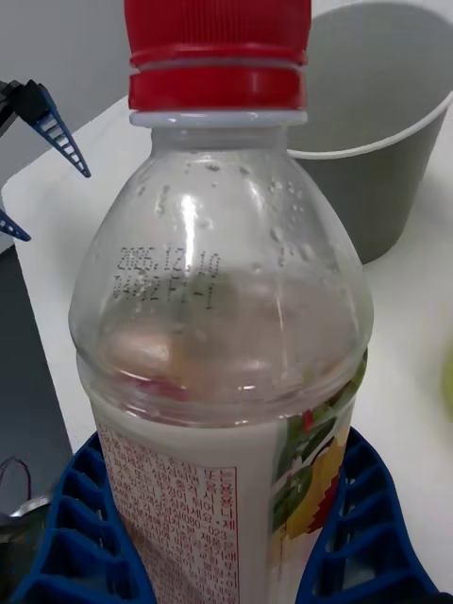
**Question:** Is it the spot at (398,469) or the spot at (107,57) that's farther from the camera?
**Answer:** spot at (107,57)

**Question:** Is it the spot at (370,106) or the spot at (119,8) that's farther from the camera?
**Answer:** spot at (119,8)

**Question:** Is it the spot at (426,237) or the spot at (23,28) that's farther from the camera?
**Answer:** spot at (23,28)

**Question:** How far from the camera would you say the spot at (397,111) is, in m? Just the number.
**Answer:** 0.436

